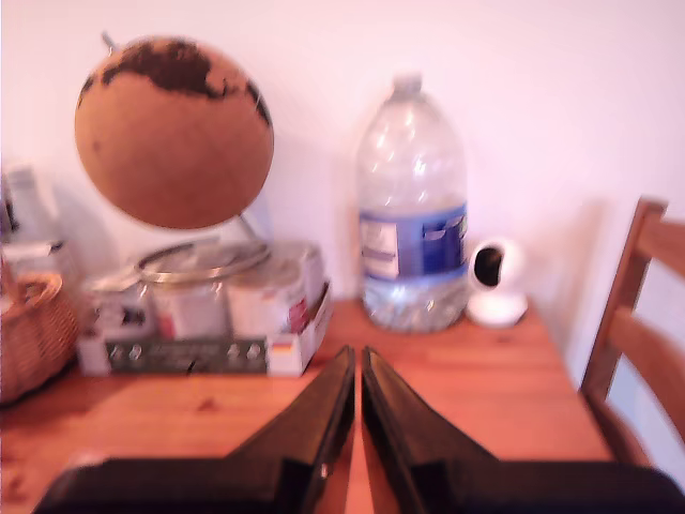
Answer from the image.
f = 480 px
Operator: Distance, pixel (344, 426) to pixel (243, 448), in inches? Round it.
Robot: 1 inch.
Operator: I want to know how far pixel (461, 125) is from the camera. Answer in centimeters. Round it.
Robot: 68 centimeters.
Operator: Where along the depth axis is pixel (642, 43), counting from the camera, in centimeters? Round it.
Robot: 62 centimeters.
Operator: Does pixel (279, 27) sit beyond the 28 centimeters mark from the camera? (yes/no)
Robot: Yes.
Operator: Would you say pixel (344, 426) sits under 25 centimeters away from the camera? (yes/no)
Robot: Yes.
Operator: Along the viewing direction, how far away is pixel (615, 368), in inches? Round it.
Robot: 26 inches.
